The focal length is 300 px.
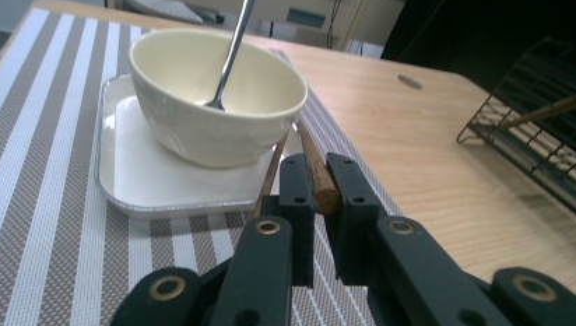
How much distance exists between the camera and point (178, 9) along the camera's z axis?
1825mm

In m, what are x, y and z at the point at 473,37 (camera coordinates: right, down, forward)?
(0.907, -0.616, 1.476)

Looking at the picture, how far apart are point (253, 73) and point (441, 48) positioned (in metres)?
1.593

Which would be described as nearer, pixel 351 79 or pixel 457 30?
pixel 351 79

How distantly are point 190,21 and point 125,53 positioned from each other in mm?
1715

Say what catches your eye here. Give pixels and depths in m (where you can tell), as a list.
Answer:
- bowl [199, 128]: 0.174 m
- white square plate [157, 178]: 0.202 m
- metal spoon [234, 51]: 0.244 m
- chopstick [313, 168]

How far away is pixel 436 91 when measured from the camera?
55.6cm

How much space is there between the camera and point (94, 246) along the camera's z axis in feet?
0.517

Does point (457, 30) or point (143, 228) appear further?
point (457, 30)

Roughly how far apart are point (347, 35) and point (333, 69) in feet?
4.521

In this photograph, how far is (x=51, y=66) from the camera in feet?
0.851

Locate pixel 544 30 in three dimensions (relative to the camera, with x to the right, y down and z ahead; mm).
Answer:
(1019, -528, 1202)

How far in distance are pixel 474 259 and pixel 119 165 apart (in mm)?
278

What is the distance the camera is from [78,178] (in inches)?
7.29

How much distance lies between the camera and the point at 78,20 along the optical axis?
0.339 metres

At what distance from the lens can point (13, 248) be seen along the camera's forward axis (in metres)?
0.145

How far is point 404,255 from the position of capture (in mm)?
61

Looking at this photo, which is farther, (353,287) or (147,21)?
(147,21)
